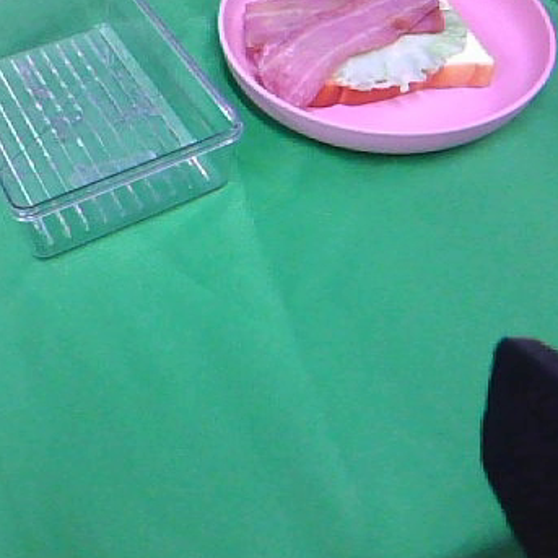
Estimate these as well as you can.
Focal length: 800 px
* **the plate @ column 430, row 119 lateral side vs the fingertips:** right
* **end effector advance needed to reach the plate:** 37.4 cm
